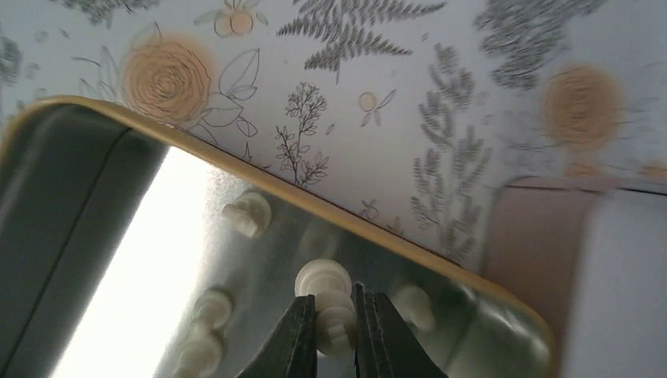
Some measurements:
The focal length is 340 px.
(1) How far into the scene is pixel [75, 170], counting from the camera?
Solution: ~0.128 m
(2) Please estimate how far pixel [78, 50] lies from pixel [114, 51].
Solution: ~0.015 m
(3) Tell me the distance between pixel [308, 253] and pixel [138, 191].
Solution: ~0.079 m
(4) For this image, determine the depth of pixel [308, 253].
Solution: ~0.155 m
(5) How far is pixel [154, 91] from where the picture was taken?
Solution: ~0.154 m
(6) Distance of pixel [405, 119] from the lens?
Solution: ~0.161 m
